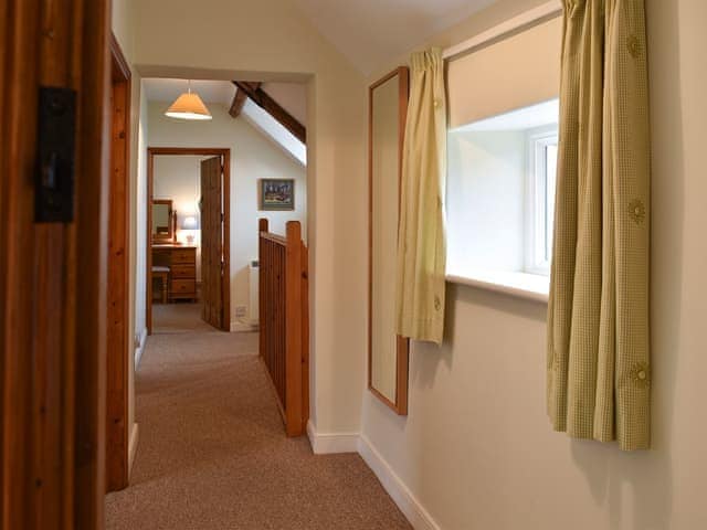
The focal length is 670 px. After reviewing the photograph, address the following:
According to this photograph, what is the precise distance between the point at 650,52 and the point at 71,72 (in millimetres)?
1157

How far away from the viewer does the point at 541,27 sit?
70.4 inches

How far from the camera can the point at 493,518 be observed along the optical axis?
2027 millimetres

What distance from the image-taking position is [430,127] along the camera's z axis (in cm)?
238

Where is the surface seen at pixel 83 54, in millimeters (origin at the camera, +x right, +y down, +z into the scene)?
(-244, -190, 607)

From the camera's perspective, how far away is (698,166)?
1.24m

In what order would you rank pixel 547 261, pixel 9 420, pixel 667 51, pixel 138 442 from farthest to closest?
pixel 138 442, pixel 547 261, pixel 667 51, pixel 9 420

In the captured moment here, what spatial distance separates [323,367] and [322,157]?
1.05 metres

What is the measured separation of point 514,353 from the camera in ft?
6.27

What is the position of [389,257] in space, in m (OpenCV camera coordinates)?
(0.16, -0.03, 2.98)

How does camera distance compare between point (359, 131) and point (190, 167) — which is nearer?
point (359, 131)

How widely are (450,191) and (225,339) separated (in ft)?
15.5

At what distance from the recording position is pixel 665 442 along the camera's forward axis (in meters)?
1.30

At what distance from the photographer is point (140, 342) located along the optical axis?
6.14 meters

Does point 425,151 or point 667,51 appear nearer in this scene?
point 667,51

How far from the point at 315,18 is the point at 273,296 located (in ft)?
6.56

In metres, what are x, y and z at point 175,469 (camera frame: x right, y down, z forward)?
(-0.86, 0.99, 3.24)

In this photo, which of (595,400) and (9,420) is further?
(595,400)

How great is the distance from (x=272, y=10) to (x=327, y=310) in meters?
1.49

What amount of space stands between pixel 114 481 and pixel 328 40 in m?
2.28

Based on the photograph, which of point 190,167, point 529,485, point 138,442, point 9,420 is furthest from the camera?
point 190,167

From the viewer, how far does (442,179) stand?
7.73 feet

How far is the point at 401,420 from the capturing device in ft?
9.36
